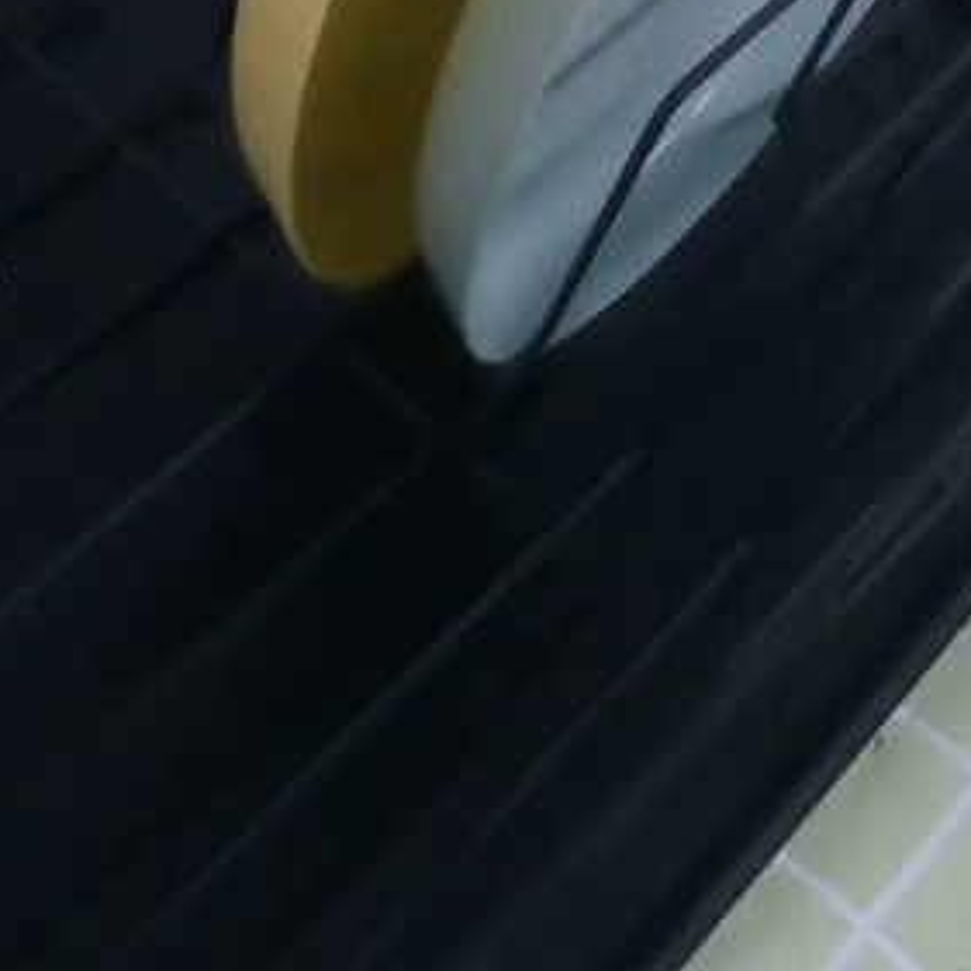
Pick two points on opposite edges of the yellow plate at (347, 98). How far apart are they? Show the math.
Actual size: about 3.3 cm
Edges: (231, 60), (426, 108)
Size in pixels = sqrt((426 - 231)^2 + (108 - 60)^2) = 201 px
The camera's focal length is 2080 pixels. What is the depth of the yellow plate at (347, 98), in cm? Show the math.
Distance = focal length * actual size / size in pixels = 2080 * 3.3 / 201 = 34.1 cm
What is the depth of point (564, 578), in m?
0.42
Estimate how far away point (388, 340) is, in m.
0.43
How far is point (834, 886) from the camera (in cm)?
43.1
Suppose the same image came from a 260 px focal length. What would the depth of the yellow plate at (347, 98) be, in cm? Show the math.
Distance = focal length * actual size / size in pixels = 260 * 3.3 / 201 = 4.3 cm
